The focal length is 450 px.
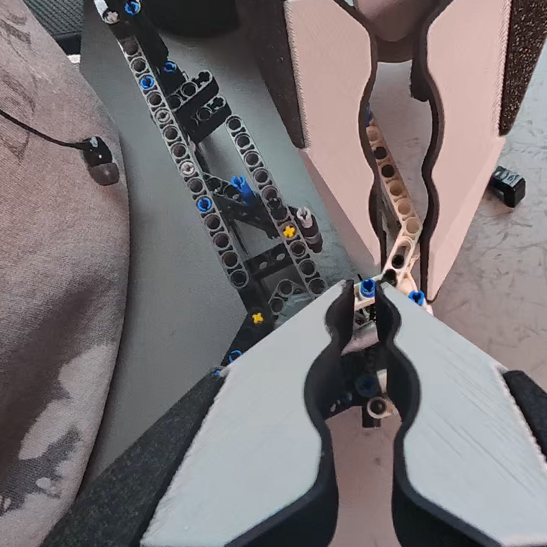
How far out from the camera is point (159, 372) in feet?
0.76

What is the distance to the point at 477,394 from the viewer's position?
80 mm

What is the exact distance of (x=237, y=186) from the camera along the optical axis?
185 millimetres

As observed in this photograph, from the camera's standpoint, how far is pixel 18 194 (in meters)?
0.22

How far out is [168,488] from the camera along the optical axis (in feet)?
0.24

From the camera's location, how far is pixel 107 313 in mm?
236

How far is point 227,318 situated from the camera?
23.3 cm

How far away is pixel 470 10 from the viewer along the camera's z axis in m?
0.13

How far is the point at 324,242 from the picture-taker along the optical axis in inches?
9.21
